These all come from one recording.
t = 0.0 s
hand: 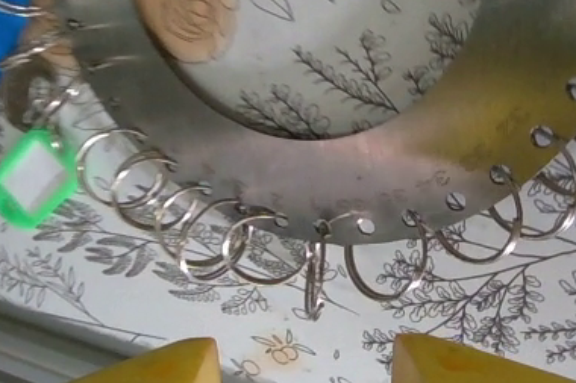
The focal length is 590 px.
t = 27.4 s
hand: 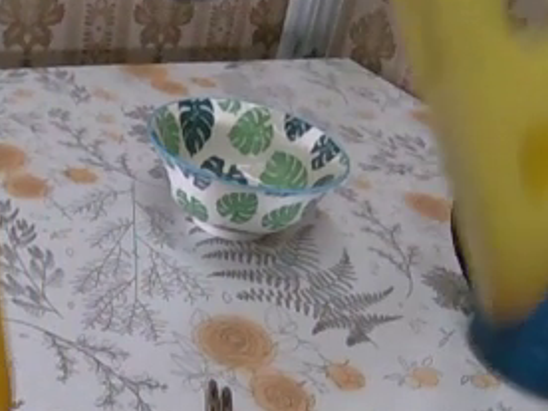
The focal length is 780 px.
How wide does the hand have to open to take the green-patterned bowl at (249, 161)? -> ~4.5in.
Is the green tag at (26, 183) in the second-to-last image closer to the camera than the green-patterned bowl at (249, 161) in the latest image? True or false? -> True.
